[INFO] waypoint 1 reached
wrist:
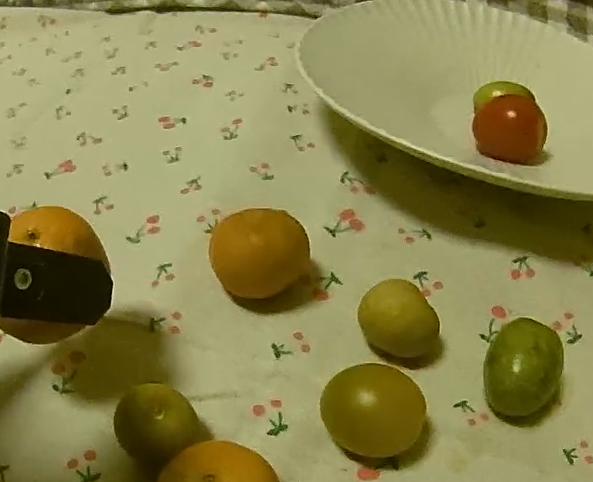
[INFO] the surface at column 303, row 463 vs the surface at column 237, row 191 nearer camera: the surface at column 303, row 463
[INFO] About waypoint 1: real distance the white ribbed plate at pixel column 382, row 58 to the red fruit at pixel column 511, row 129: 0.094 metres
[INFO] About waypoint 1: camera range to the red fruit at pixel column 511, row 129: 0.268 metres
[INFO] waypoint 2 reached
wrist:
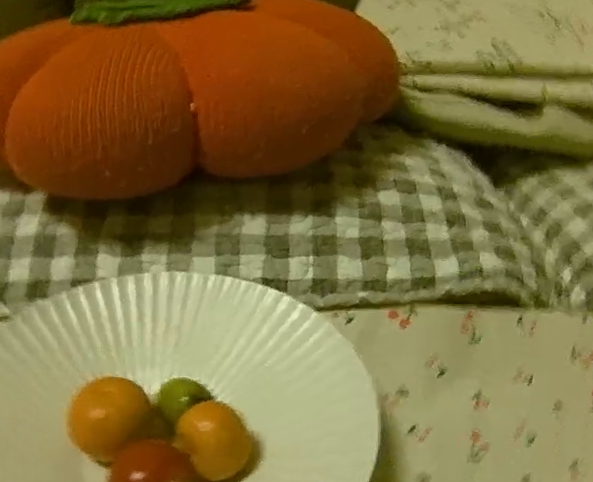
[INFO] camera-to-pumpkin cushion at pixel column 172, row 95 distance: 0.340 metres
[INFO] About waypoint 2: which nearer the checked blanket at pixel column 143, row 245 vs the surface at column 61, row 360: the surface at column 61, row 360
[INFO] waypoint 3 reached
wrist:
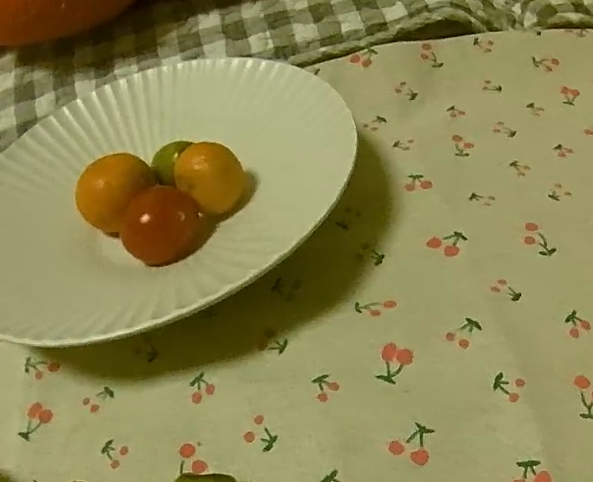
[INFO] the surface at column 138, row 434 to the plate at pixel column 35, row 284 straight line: 0.095 metres
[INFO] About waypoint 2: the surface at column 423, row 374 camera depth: 0.313 metres
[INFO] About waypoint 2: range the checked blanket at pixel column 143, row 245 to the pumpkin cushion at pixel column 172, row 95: 0.099 metres
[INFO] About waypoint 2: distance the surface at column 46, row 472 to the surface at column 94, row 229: 0.177 metres
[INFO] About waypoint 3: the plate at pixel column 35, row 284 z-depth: 0.255 metres
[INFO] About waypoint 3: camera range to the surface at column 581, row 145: 0.288 metres
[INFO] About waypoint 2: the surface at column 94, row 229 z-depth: 0.370 metres
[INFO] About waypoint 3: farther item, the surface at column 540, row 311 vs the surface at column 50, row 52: the surface at column 50, row 52
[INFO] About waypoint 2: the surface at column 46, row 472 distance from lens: 0.239 metres
